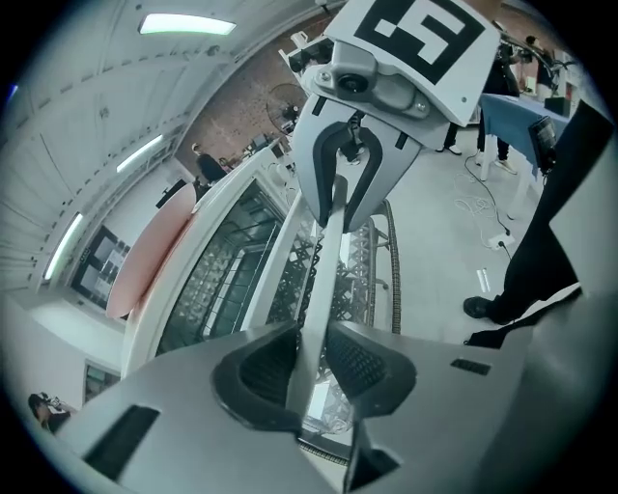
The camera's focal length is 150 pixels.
[request] Would you say the spot at (252,185) is behind the point near (326,260), depth-wise, from the camera's view? Answer yes or no.
[reply] Yes.
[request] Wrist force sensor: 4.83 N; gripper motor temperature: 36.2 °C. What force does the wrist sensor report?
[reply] 4.83 N.
[request] Say the depth of the spot at (414,176). Roughly is fine. Spell it out.
[reply] One thousand two hundred ninety-two millimetres.
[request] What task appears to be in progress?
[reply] Possibly passing a long, flat object between two grippers.
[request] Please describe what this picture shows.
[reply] A fisheye view of an indoor space shows two grey grippers with black finger pads holding a long, pale, flat object, with a glass-panelled cabinet, a wire rack and several people in the surroundings.
